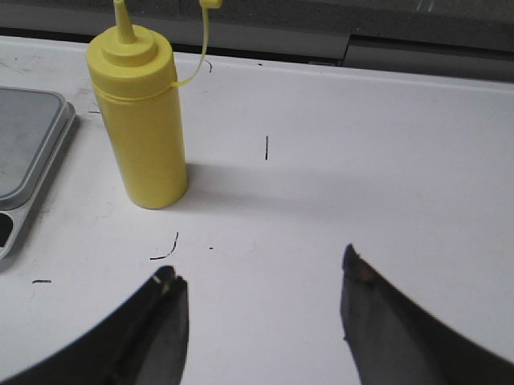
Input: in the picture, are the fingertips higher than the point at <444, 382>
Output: yes
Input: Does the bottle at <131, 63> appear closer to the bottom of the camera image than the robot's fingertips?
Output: no
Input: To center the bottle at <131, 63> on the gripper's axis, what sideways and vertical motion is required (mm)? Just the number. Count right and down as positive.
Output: [-89, -52]
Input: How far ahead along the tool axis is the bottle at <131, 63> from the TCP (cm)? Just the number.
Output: 18.6
